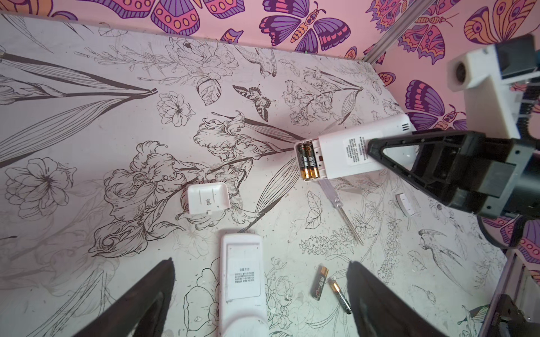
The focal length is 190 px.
<question>So how far away from us is the white remote control at (350, 149) in this picture in inches? Reply in plain English.</question>
<answer>About 8.8 inches.</answer>
<question>the white battery cover at (207, 198), width
[inches] Reply in plain English.</question>
<answer>Maybe 2.1 inches.</answer>
<question>What is the distance between the camera and the white battery cover at (207, 198) in inches? Reply in plain English.</question>
<answer>It's roughly 10.4 inches from the lens.</answer>
